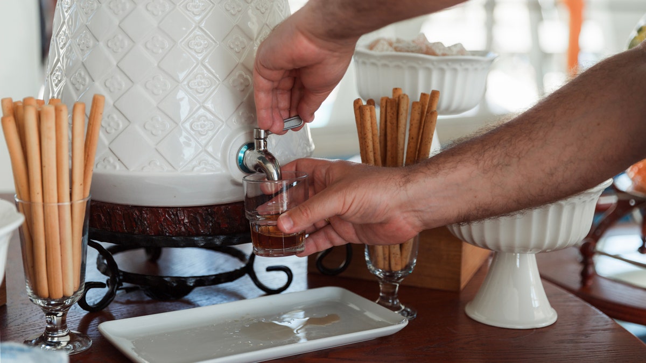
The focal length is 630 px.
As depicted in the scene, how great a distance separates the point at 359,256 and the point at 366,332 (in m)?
0.30

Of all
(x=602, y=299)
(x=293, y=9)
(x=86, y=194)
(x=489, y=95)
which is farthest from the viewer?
(x=489, y=95)

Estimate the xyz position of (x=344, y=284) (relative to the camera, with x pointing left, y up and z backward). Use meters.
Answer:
(-0.04, -0.18, -1.11)

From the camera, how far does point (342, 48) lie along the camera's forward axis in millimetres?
863

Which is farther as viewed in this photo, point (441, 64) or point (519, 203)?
point (441, 64)

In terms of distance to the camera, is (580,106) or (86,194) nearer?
(86,194)

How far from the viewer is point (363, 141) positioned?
37.9 inches

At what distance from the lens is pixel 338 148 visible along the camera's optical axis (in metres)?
4.51

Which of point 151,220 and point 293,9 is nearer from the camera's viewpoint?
point 151,220

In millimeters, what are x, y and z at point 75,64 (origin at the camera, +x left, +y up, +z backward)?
(364, 173, -922)

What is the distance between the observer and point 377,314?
92 centimetres

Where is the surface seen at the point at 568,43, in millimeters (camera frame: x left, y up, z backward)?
(-1960, 1102, -5004)

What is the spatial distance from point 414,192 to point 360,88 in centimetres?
38

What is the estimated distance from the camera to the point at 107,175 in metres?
0.90

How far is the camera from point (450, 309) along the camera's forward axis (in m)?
1.00

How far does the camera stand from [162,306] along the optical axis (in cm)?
98

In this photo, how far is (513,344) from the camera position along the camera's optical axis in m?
0.88

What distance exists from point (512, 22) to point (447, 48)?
418cm

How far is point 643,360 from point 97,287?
0.78m

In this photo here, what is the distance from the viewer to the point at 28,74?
10.5ft

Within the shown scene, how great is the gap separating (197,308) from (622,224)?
1.63m

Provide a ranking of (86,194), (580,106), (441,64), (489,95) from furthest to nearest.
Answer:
(489,95), (441,64), (580,106), (86,194)

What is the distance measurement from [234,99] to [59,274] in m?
0.35
